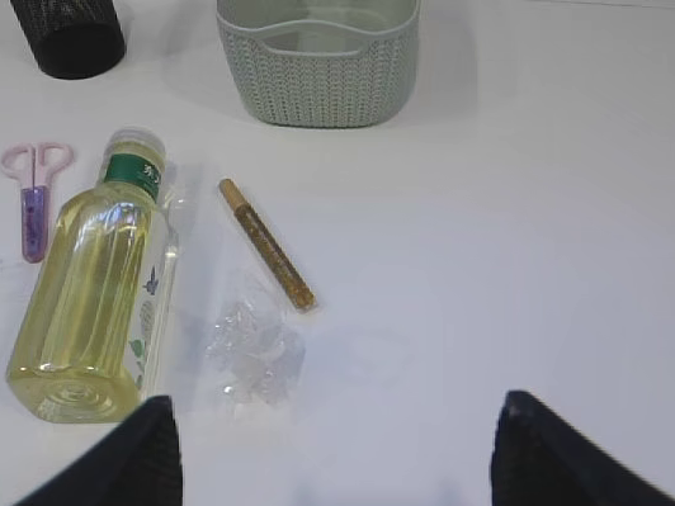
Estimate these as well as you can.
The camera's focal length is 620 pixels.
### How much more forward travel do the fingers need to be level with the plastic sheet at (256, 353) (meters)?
0.230 meters.

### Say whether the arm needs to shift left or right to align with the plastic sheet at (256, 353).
Left.

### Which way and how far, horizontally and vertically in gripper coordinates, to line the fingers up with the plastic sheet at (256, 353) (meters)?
0.044 meters to the left / 0.125 meters down.

